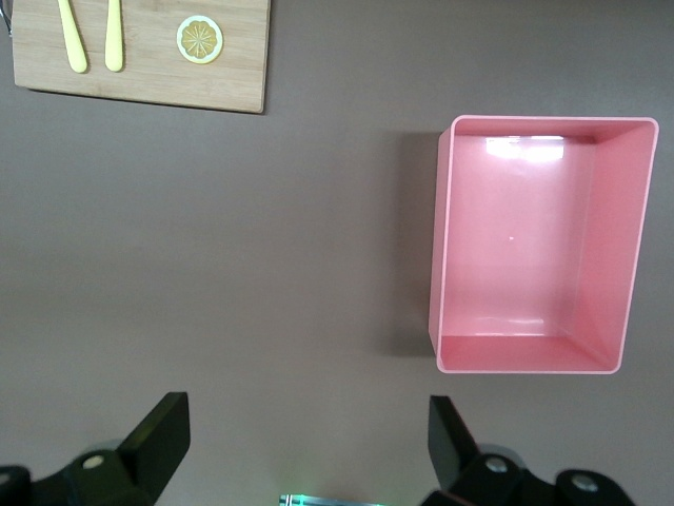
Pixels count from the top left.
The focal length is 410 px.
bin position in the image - (527, 253)
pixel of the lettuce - lettuce not visible
